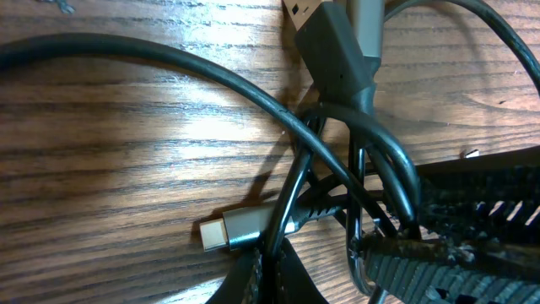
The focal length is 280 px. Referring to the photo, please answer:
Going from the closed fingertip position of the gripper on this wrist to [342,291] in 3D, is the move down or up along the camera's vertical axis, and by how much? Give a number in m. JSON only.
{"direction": "down", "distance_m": 0.031}

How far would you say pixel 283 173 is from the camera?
0.095 metres

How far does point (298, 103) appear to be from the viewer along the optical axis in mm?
91

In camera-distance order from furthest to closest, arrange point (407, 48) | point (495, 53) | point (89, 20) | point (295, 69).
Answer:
point (495, 53)
point (407, 48)
point (295, 69)
point (89, 20)

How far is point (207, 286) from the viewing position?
0.300 ft

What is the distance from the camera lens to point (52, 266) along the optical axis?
0.225ft

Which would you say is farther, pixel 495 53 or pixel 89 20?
pixel 495 53

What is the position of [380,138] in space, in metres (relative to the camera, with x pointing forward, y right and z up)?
(0.074, 0.029, 0.004)

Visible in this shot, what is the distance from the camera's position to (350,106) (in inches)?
2.98

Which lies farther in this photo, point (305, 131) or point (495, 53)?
point (495, 53)

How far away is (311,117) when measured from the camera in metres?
0.082

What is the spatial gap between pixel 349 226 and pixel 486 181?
41mm

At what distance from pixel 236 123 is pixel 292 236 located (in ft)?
0.161

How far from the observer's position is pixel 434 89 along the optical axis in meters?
0.123

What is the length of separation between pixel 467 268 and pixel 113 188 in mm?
85

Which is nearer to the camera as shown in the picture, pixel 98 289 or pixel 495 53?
pixel 98 289

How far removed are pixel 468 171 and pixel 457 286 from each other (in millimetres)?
30

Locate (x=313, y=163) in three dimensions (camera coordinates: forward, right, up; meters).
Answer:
(0.099, 0.015, -0.004)

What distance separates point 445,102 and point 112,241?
0.479 ft

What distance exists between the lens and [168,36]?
0.068m

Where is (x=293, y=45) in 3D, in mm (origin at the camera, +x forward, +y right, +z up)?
(85, 7, 33)

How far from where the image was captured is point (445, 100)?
5.09 inches

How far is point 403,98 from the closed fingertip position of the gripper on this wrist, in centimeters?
8.3

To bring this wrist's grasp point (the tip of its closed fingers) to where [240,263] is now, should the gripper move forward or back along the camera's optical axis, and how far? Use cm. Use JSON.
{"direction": "back", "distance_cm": 2.4}

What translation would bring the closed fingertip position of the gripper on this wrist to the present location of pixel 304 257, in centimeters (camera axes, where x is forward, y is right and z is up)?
(1.5, 1.4, -0.8)

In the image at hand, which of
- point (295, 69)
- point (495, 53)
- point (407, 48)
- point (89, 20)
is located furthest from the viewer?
point (495, 53)

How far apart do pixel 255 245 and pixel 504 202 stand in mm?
71
